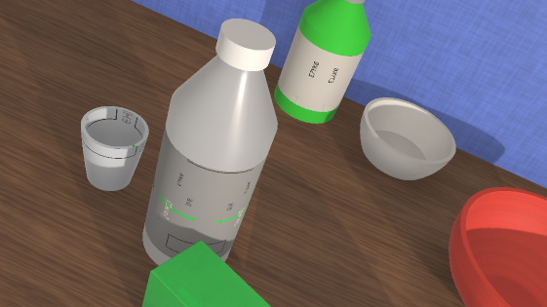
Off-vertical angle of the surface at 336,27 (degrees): 38
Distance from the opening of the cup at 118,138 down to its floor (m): 0.047
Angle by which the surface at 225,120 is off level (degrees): 61
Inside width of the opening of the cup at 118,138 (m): 0.042
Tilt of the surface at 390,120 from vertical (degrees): 24
